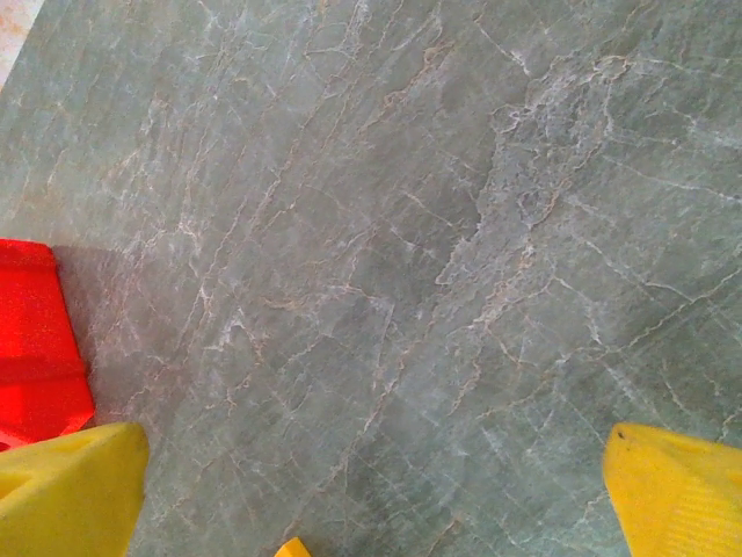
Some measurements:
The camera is 0.160 meters above the table.
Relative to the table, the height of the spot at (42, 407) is 0.033 meters.
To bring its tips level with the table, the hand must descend 0.078 meters.
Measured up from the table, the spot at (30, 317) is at 0.026 meters.
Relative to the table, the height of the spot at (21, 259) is 0.025 meters.
